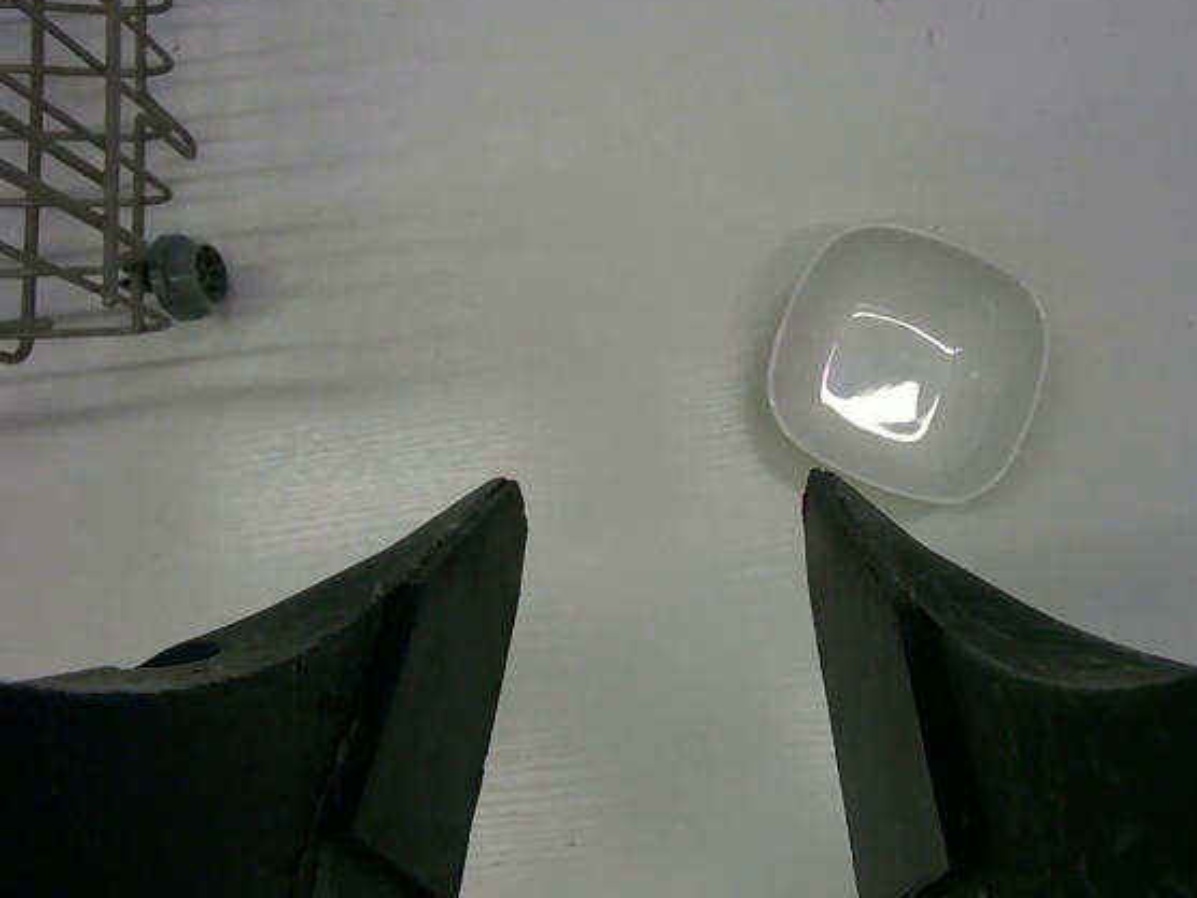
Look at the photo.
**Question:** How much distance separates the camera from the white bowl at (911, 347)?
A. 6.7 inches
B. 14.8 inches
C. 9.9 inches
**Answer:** B.

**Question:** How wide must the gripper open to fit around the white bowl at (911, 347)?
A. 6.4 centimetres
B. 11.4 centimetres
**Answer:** B.

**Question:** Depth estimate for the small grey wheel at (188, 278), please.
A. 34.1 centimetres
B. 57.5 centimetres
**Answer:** A.

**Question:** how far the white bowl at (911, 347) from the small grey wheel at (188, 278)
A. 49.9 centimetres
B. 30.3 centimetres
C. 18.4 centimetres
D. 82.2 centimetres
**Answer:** B.

